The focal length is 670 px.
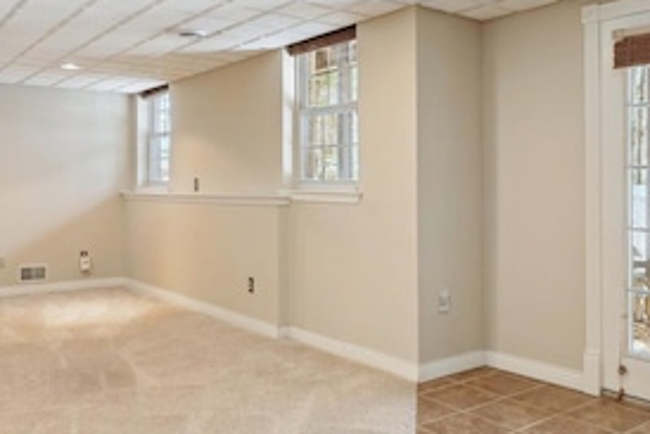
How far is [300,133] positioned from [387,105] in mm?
1299

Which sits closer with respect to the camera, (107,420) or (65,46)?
(107,420)

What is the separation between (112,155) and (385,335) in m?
4.88

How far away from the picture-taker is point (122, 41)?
17.1 feet

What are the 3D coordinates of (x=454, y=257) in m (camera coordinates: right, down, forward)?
(0.86, 0.26, 4.35)

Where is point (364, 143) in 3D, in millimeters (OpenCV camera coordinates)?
(277, -507, 4569)

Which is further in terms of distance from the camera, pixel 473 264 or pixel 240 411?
pixel 473 264

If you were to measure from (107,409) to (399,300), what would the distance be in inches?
72.7

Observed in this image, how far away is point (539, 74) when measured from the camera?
13.6 ft

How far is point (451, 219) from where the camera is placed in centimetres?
434

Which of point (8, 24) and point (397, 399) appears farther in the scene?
point (8, 24)

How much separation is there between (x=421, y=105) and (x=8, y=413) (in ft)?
9.60

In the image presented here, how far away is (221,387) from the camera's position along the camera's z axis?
404cm

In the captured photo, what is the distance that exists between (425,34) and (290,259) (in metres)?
2.08

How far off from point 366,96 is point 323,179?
1.00m

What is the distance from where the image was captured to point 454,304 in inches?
172

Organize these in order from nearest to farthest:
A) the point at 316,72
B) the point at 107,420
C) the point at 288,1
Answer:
the point at 107,420, the point at 288,1, the point at 316,72

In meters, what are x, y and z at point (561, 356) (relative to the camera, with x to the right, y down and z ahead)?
(1.46, 0.86, 4.06)

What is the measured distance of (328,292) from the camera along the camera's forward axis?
492cm

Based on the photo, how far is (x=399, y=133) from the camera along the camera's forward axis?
4.28 m

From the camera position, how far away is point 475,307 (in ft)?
14.7

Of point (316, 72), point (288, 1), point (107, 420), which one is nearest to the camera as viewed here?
point (107, 420)

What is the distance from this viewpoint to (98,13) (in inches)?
173
